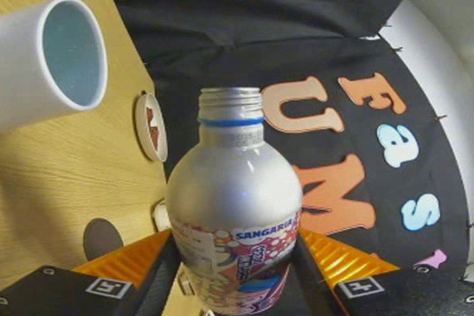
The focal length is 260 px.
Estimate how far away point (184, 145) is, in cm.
91.7
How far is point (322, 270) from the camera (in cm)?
9.0
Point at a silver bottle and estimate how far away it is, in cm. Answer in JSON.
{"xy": [234, 192], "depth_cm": 9.9}
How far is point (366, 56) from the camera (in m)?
1.008
